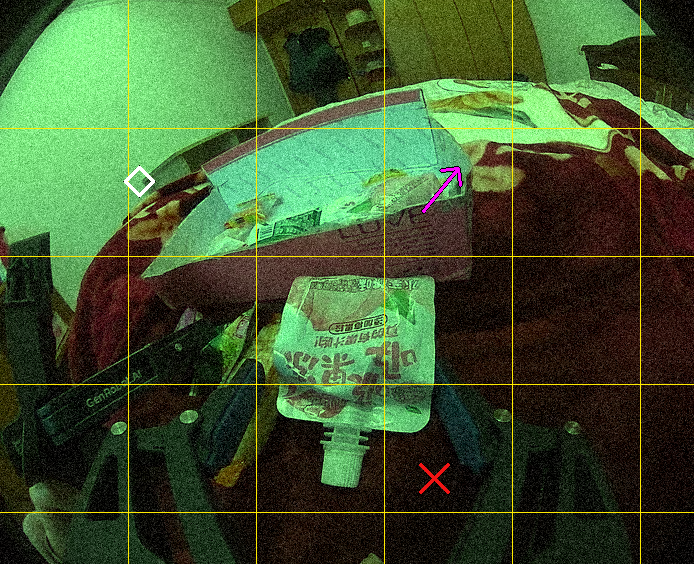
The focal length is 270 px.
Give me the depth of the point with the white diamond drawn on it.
Roughly 115 cm
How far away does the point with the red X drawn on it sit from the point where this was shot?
Roughly 8 cm
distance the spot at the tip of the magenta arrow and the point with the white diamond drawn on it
Roughly 176 cm
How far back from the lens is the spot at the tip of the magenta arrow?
Roughly 16 cm
